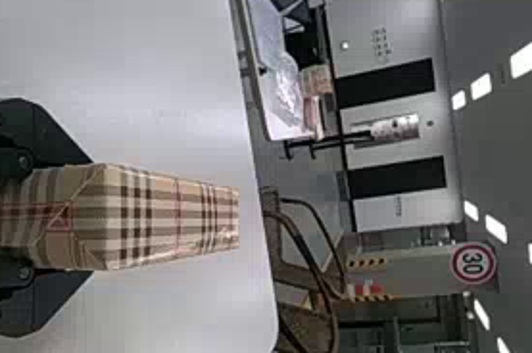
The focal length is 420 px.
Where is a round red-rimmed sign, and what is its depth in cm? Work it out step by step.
Pixel: (475, 263)
Edges: (452, 264), (496, 264)
Span in the image = 496 - 452 = 44 px
Real span ≈ 44.6 cm
Depth = focal length · real span / span in the image = 420 · 44.6 / 44 = 425.7 cm
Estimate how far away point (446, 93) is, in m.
9.407
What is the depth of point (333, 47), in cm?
996.0
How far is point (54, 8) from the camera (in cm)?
27.0
